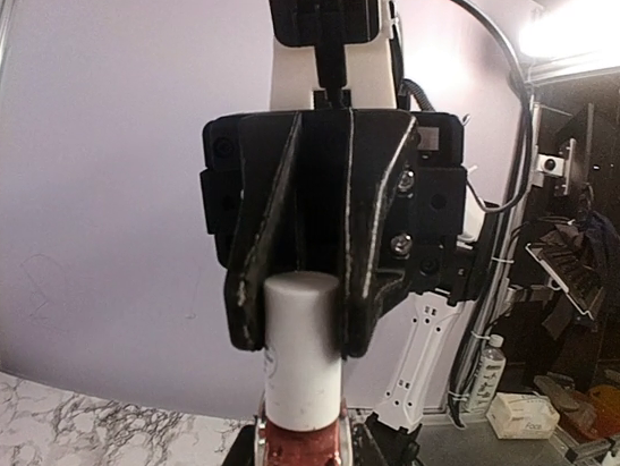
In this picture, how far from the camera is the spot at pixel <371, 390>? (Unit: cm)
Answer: 75.1 centimeters
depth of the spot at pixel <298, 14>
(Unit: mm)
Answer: 114 millimeters
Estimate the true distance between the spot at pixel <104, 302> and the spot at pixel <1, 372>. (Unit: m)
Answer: 0.343 meters
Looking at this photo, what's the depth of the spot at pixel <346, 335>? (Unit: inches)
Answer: 2.8 inches
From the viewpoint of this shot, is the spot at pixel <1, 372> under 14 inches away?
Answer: no
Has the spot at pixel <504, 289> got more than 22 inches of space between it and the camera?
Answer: yes
